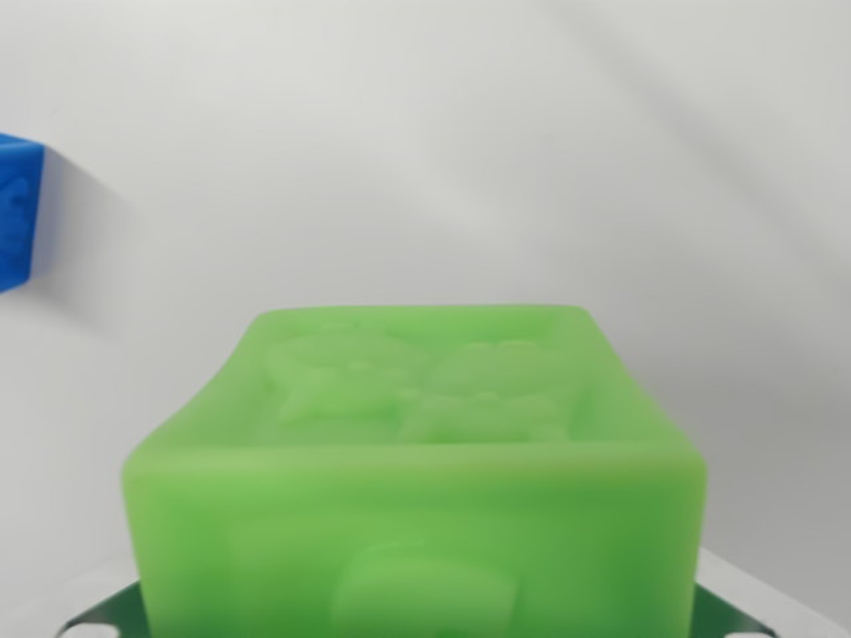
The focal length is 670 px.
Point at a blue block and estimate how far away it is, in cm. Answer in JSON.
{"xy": [21, 158], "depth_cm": 23.1}
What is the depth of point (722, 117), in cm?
23.7
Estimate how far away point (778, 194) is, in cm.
24.5
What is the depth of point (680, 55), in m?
0.232
